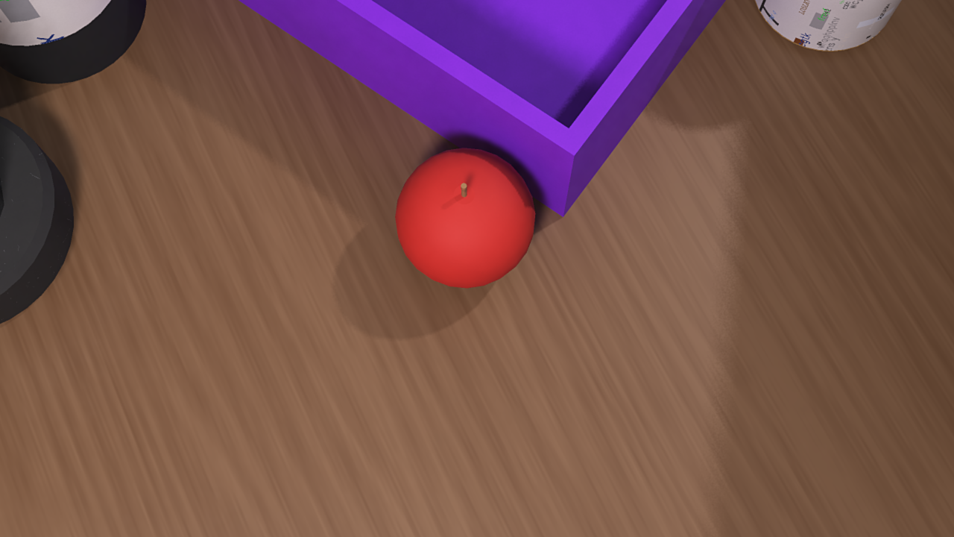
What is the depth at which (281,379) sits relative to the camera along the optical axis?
1.812 ft

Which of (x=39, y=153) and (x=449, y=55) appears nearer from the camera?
(x=449, y=55)

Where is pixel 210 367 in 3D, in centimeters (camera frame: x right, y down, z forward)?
(-12.6, 4.7, 55.4)

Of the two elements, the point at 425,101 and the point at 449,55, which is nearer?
the point at 449,55

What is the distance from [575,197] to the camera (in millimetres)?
572

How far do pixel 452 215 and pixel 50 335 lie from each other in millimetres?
205

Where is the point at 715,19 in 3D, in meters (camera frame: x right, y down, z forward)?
(0.123, -0.129, 0.610)

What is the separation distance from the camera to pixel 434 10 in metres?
0.609

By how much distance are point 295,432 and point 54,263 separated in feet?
0.462

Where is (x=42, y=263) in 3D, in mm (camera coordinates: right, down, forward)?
(-202, -2, 546)

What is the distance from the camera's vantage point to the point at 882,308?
56.1cm

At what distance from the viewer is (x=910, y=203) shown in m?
0.577

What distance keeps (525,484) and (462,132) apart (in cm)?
16.9

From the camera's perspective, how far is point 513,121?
51.7 cm

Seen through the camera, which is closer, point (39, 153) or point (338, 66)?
point (39, 153)

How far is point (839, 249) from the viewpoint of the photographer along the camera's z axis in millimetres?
570

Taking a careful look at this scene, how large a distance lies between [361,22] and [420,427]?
0.187m

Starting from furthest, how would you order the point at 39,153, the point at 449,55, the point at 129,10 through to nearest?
the point at 129,10, the point at 39,153, the point at 449,55

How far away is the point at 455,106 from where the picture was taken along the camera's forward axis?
21.45 inches

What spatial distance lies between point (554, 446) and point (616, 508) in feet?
0.130

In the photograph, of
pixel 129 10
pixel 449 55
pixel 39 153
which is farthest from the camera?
pixel 129 10

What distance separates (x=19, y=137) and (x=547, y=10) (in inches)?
10.54

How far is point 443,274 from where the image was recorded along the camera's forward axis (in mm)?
528
